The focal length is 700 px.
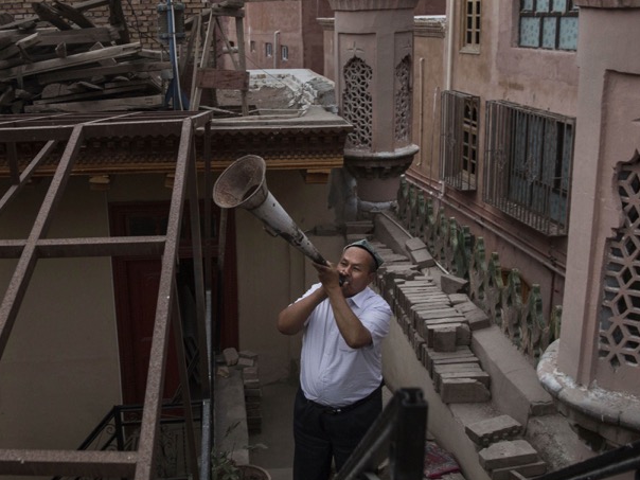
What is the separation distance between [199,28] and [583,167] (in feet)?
20.4

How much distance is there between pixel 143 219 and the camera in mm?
7380

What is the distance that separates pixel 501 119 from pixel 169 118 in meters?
8.48

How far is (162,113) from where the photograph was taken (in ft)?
18.1

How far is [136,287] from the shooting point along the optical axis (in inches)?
295

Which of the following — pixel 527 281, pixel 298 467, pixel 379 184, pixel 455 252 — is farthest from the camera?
pixel 527 281

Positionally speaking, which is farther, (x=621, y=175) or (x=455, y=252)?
(x=455, y=252)

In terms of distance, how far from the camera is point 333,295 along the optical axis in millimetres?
3733

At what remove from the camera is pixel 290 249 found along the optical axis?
788 cm

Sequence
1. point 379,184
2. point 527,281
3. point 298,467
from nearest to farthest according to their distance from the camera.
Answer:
point 298,467 → point 379,184 → point 527,281

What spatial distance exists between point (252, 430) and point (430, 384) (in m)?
2.27

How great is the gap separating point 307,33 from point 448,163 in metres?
9.61

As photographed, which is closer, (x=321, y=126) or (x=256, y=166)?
(x=256, y=166)

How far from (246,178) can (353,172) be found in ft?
12.9

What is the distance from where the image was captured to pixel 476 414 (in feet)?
16.1

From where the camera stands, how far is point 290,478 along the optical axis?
20.5 ft

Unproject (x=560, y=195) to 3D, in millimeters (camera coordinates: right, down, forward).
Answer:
(3489, -675, 10853)

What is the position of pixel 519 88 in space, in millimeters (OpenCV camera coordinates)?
(3245, -2503, 11917)

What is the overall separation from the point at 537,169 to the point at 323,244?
4.82m

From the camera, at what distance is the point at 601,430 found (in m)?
3.67

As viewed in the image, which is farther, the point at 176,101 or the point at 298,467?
the point at 176,101

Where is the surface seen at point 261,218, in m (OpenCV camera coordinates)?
(-0.37, -0.13, 4.33)

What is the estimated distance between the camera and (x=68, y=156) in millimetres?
3563
